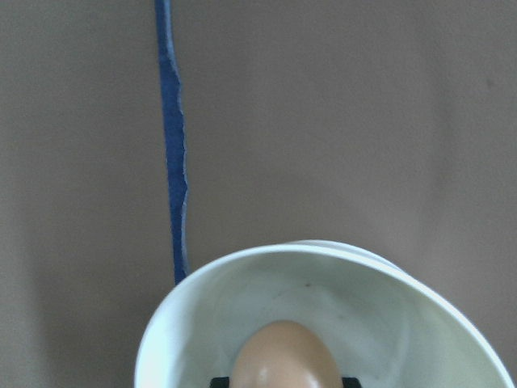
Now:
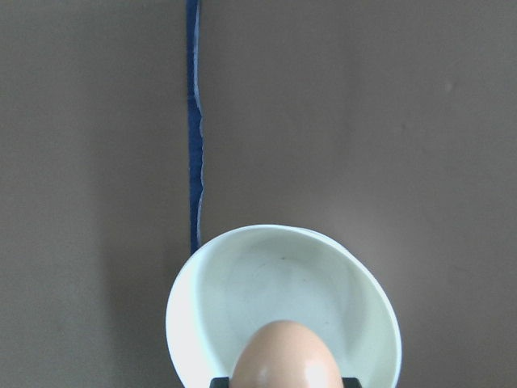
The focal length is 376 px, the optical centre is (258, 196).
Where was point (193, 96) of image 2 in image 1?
[166, 55]
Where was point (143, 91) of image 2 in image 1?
[96, 53]
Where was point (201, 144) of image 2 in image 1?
[182, 124]
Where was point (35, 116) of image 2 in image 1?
out of view
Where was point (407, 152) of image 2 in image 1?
[498, 119]
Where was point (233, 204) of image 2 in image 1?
[233, 210]
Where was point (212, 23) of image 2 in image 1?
out of view
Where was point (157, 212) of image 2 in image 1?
[127, 225]
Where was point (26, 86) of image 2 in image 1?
out of view
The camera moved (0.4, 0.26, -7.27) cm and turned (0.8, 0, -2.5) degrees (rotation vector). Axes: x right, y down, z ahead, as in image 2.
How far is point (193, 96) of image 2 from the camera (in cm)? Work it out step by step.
Same point in image 1: (166, 55)
Lens distortion: small
Corrected for the turn = (166, 55) rotated by (-0.8, 0, 2.5) degrees = (173, 57)
Parallax in y = 57 - 96 = -39 px
Pixels from centre = 57 - 196 = -139 px
Depth = (focal length · move down - pixels from centre · move ahead) / parallax = (376 · 0.26 - (-139) · (-7.27)) / (-39) = (97.76 - 1010.53) / (-39) = -912.77 / (-39) = 23.4 cm
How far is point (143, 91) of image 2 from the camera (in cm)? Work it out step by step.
Same point in image 1: (96, 53)
Lens distortion: small
Corrected for the turn = (96, 53) rotated by (-0.8, 0, 2.5) degrees = (103, 52)
Parallax in x = 103 - 143 = -40 px
Pixels from centre = 103 - 258 = -155 px
Depth = (focal length · move right - pixels from centre · move ahead) / parallax = (376 · 0.4 - (-155) · (-7.27)) / (-40) = (150.4 - 1126.85) / (-40) = -976.45 / (-40) = 24.4 cm
